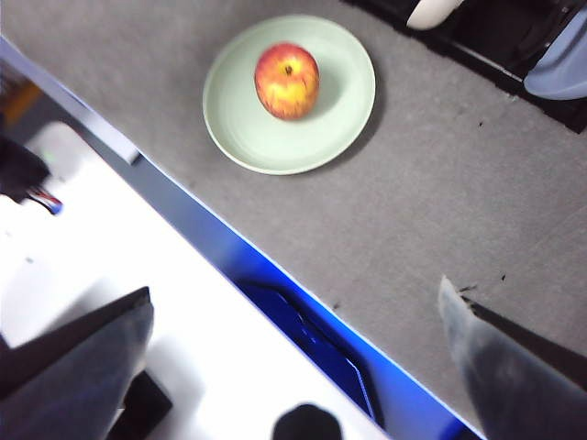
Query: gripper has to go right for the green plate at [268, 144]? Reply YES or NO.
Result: NO.
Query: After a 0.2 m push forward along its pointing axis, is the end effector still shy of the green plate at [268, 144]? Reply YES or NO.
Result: YES.
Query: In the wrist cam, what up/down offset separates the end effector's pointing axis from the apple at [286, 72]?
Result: In the tool frame, the up-or-down offset from the tool line to the apple at [286, 72] is 0.058 m up.
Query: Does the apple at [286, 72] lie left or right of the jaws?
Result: Horizontally, the apple at [286, 72] is offset from the gripper to the left.
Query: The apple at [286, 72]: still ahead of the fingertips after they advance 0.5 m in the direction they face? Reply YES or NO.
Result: NO.
